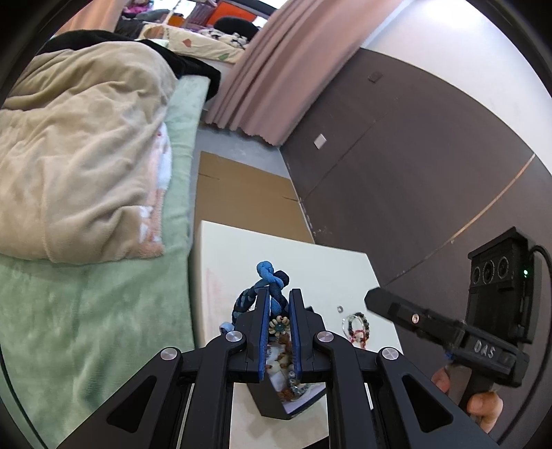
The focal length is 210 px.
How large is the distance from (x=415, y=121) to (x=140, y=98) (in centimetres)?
109.7

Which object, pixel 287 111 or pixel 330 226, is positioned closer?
pixel 330 226

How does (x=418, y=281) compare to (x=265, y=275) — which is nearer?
(x=265, y=275)

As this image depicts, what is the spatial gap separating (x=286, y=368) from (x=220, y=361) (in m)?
0.22

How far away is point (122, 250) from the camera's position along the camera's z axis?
21.7cm

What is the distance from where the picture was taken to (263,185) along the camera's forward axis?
4.346 ft

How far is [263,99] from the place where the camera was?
1.30 metres

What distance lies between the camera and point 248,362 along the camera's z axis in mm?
67

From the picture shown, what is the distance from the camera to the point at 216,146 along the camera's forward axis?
4.324 feet

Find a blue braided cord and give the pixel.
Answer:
(271, 276)

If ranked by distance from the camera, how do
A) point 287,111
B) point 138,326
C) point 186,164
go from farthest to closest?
point 287,111, point 186,164, point 138,326

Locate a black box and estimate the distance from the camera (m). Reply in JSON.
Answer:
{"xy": [272, 404], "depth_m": 0.180}

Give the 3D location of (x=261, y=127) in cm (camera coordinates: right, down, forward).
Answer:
(-13.3, -90.3, 153.1)

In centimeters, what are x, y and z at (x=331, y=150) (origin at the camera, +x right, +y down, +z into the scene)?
(33.9, -57.4, 124.3)

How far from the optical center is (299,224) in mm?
1286

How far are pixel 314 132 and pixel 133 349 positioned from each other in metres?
1.60

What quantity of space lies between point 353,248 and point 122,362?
3.354 feet

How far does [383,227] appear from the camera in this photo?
886 millimetres

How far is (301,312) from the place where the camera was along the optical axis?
9.7 centimetres
